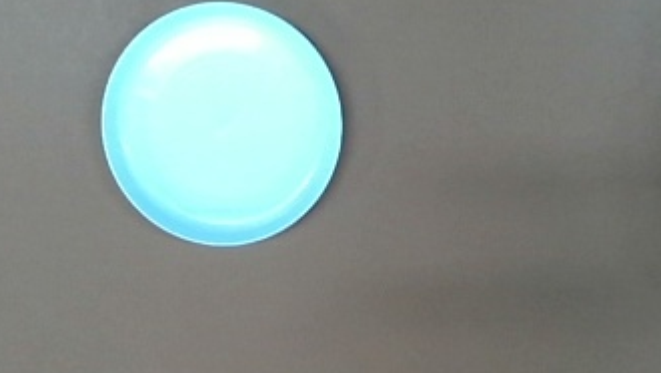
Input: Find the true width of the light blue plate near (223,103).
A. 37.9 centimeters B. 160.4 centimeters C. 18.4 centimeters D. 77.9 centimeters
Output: C
